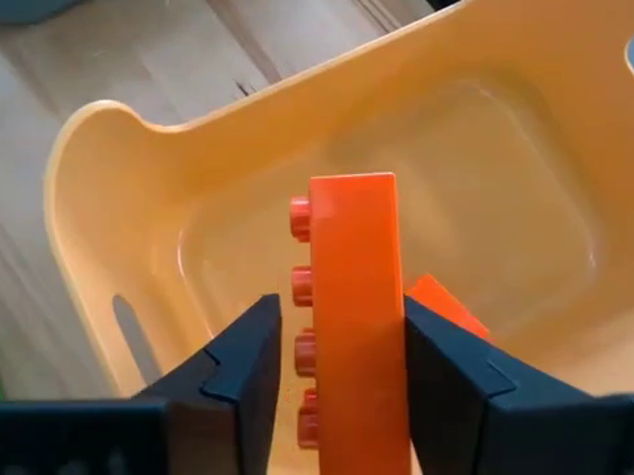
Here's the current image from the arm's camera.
> What distance is the spot at column 345, row 214 from the camera at?
3.6 inches
> Is the spot at column 235, row 181 set back farther from the camera than the long red-orange block at column 355, row 310? True or false?
true
> how far apart the long red-orange block at column 355, row 310 and the spot at column 345, row 214
0.8 inches
> Distance from camera to the spot at column 565, row 366: does it exceed 10 inches? True or false?
false
> Range to the spot at column 629, row 67?
6.6 inches
> Please estimate how far the spot at column 629, row 67 lies from the spot at column 565, row 366.
4.5 inches
> Depth of the spot at column 255, row 285 from the viewer?
7.2 inches
